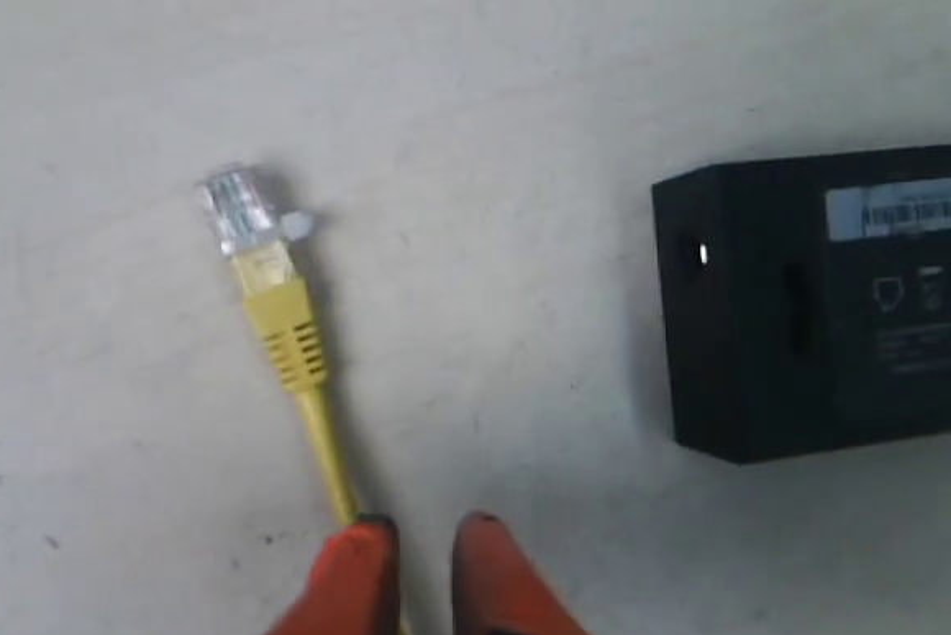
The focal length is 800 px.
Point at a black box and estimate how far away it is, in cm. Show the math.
Location: (807, 266)
Edges: (800, 159), (825, 449)
Span in the image = sqrt((825 - 800)^2 + (449 - 159)^2) = 291 px
Physical span: about 4.9 cm
Distance = focal length * physical span / span in the image = 800 * 4.9 / 291 = 13.5 cm
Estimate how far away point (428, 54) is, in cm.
15.3
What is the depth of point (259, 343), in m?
0.15
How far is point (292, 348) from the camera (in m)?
0.14
